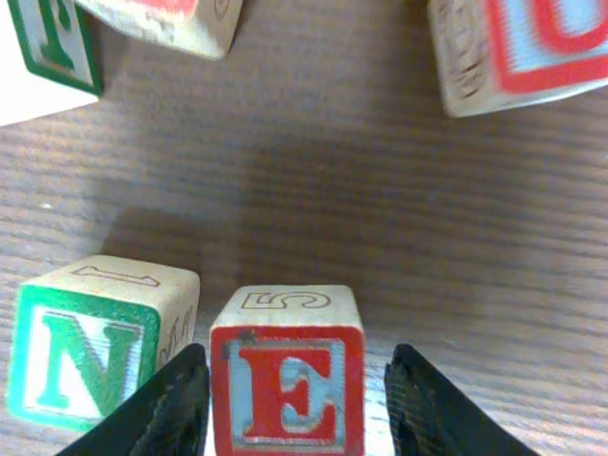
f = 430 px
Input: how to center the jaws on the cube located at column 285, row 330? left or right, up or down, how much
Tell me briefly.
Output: 0.1 centimeters to the left and 1.7 centimeters up.
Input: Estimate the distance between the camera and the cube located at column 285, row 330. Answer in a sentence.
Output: I'd estimate 8.1 centimeters.
